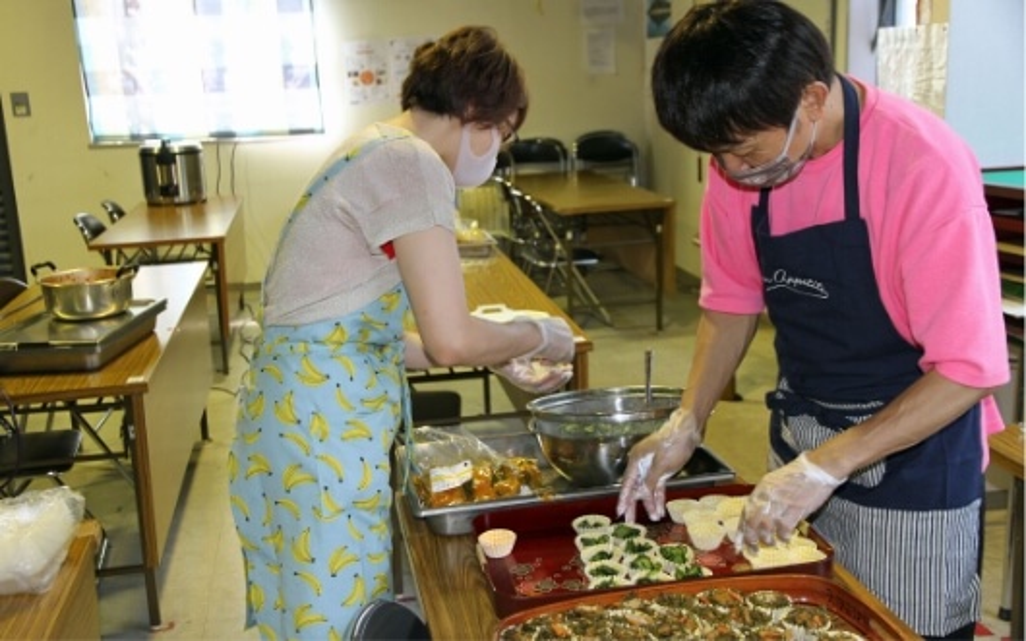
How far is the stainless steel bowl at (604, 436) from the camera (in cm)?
156.7
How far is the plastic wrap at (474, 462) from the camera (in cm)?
165.3
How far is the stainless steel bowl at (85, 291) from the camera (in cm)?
277.1
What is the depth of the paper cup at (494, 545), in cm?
135.7
